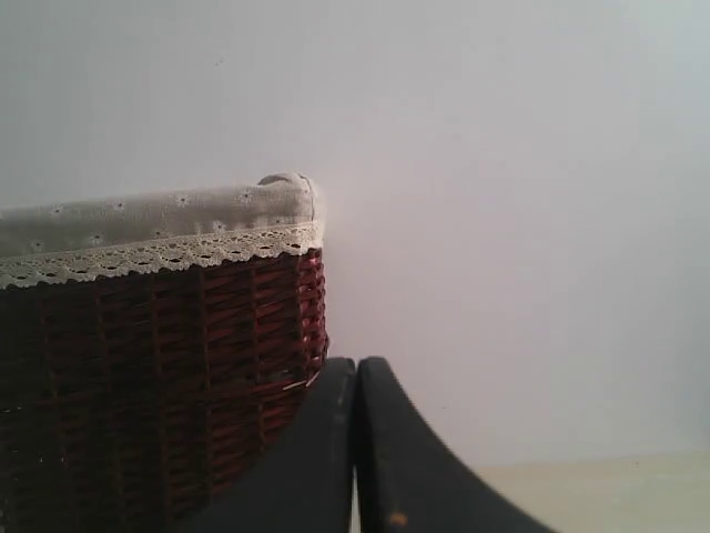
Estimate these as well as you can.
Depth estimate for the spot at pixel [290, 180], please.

around 42.7 cm

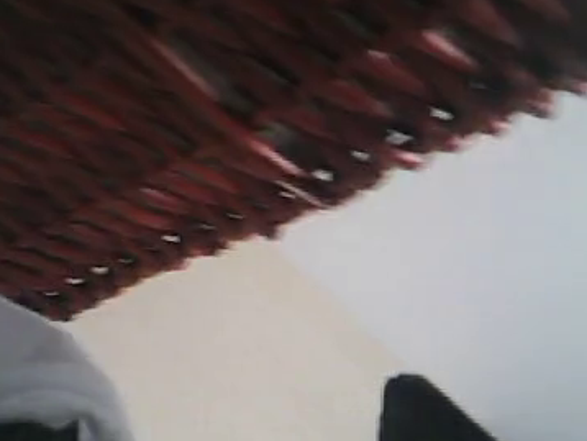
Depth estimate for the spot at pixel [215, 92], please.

around 24.0 cm

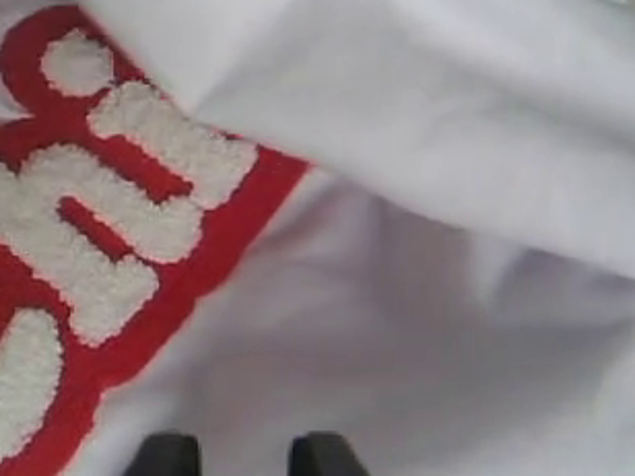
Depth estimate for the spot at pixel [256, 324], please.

around 23.8 cm

